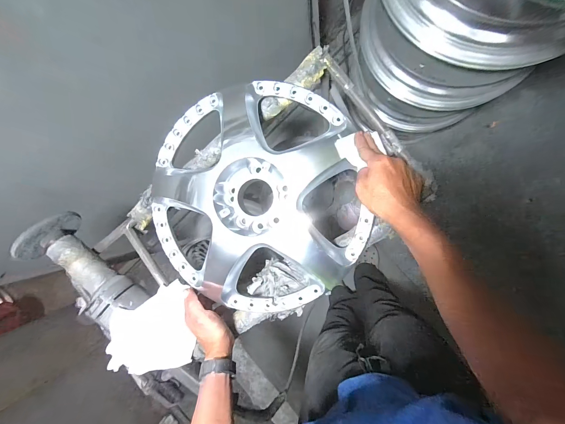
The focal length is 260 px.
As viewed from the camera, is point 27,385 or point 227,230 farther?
point 27,385

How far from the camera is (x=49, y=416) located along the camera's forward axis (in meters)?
1.03

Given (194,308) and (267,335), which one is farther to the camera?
(267,335)

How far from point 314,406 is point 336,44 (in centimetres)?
126.0

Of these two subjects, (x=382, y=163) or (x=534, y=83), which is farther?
(x=534, y=83)

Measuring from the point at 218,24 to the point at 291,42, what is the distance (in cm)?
22.2

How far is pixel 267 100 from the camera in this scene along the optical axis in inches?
19.70

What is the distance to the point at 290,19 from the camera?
75.4cm

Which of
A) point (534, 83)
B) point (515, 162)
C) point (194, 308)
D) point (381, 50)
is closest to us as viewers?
point (194, 308)

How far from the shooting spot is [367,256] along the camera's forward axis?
1122mm

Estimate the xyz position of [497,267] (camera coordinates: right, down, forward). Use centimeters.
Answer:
(103.8, 26.6, 123.0)

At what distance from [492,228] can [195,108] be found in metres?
1.40

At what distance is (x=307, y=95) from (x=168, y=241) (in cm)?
39.7

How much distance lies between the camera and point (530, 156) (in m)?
1.10

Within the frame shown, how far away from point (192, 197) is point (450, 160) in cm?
112.3

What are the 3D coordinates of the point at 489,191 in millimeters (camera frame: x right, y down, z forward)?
(953, -92, 1174)

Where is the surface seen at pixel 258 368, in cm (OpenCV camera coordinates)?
(-11.9, 78.2, 127.2)

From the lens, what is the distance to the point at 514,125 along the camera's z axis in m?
1.14

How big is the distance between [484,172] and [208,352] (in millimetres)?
1304

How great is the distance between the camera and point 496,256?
1.23m

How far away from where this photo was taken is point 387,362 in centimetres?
51.1

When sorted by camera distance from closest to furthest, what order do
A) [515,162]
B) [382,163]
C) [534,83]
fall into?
1. [382,163]
2. [534,83]
3. [515,162]

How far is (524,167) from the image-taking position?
1094 millimetres
